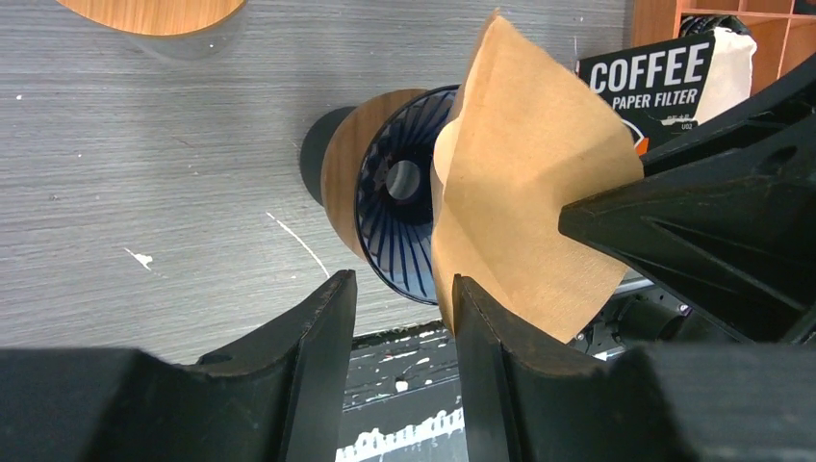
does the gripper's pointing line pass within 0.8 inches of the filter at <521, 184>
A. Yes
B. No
B
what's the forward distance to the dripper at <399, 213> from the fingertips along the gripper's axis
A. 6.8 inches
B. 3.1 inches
B
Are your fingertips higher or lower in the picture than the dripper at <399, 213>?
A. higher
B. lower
B
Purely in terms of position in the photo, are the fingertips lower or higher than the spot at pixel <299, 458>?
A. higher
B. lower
A
